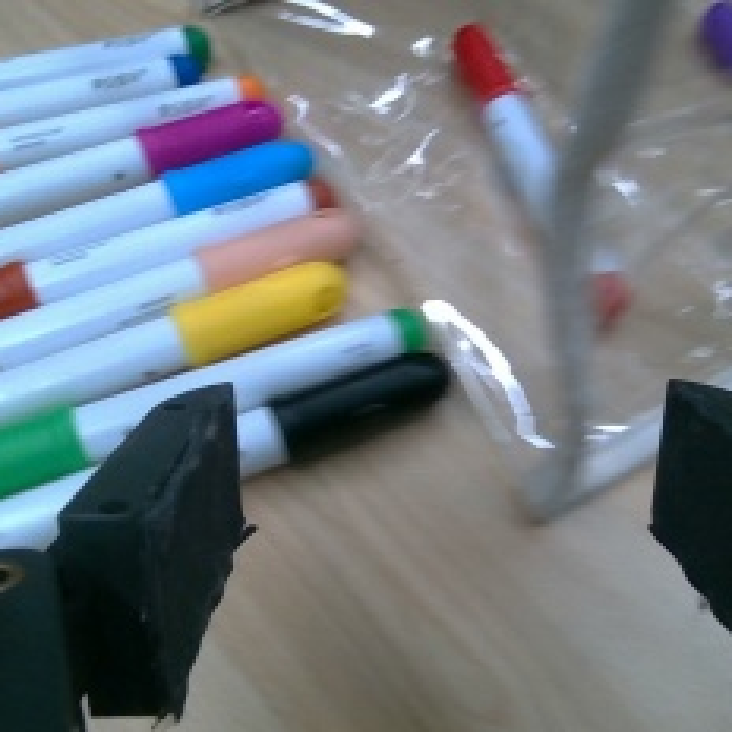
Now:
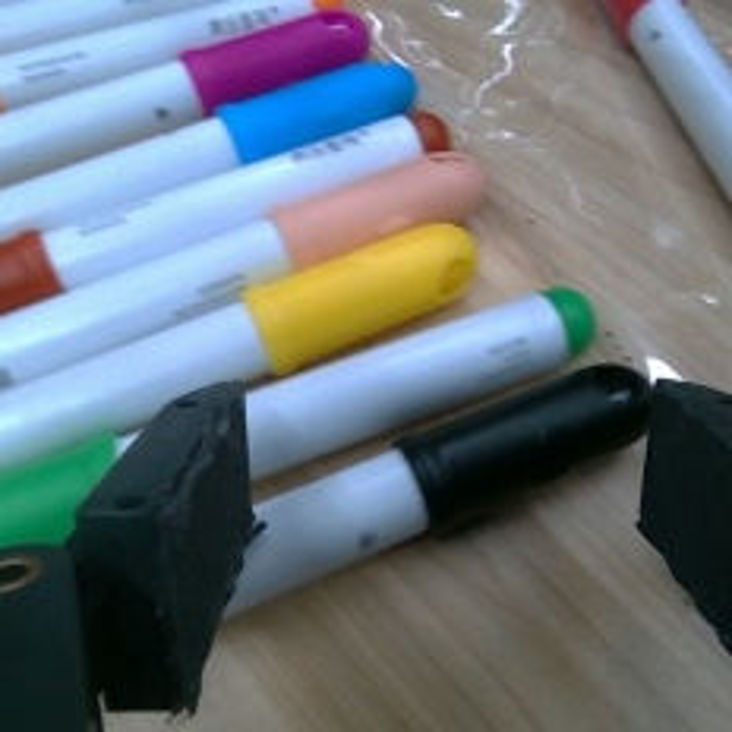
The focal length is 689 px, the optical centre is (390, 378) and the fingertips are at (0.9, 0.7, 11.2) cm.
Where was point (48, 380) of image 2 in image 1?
[26, 367]
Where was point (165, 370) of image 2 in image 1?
[111, 362]
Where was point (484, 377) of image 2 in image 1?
[338, 368]
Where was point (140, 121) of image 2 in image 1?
[102, 181]
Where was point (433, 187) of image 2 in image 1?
[316, 235]
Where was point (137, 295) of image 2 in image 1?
[93, 308]
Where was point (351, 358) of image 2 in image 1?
[246, 354]
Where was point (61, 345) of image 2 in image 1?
[35, 343]
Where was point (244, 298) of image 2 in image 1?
[171, 312]
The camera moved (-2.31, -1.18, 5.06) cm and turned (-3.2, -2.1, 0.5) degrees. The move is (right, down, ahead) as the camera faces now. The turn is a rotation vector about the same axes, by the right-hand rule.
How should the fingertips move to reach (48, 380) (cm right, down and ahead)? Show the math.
Match in image 1: (26, 367)
Lens distortion: small
Corrected for the turn = (26, 367) rotated by (3.2, 2.1, -0.5) degrees = (57, 332)
Disparity in y = 332 - 380 = -48 px
Pixels from centre = 332 - 378 = -46 px
Depth = (focal length * move down - pixels from centre * move ahead) / disparity = (689 * (-1.18) - (-46) * 5.06) / (-48) = (-813.02 - (-232.76)) / (-48) = -580.26 / (-48) = 12.1 cm
Right of the camera = (x - centre x) * depth / focal length = (48 - 390) * 12.1 / 689 = -6.0 cm
Down from the camera = (y - centre y) * depth / focal length = (380 - 378) * 12.1 / 689 = 0.0 cm
Offset = (right, down, depth) - fingertips = (-6.0, 0.0, 12.1) - (0.9, 0.7, 11.2) = (-6.9, -0.7, 0.9) cm
Would closing now pinch that exact spot? no
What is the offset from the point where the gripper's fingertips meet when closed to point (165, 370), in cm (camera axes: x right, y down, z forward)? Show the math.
Match in image 1: (111, 362)
Lens distortion: small
Corrected for the turn = (111, 362) rotated by (3.2, 2.1, -0.5) degrees = (139, 326)
Disparity in y = 326 - 370 = -44 px
Pixels from centre = 326 - 378 = -52 px
Depth = (focal length * move down - pixels from centre * move ahead) / disparity = (689 * (-1.18) - (-52) * 5.06) / (-44) = (-813.02 - (-263.12)) / (-44) = -549.9 / (-44) = 12.5 cm
Right of the camera = (x - centre x) * depth / focal length = (165 - 390) * 12.5 / 689 = -4.1 cm
Down from the camera = (y - centre y) * depth / focal length = (370 - 378) * 12.5 / 689 = -0.1 cm
Offset = (right, down, depth) - fingertips = (-4.1, -0.1, 12.5) - (0.9, 0.7, 11.2) = (-5.0, -0.8, 1.3) cm
Would closing now pinch that exact spot? maybe
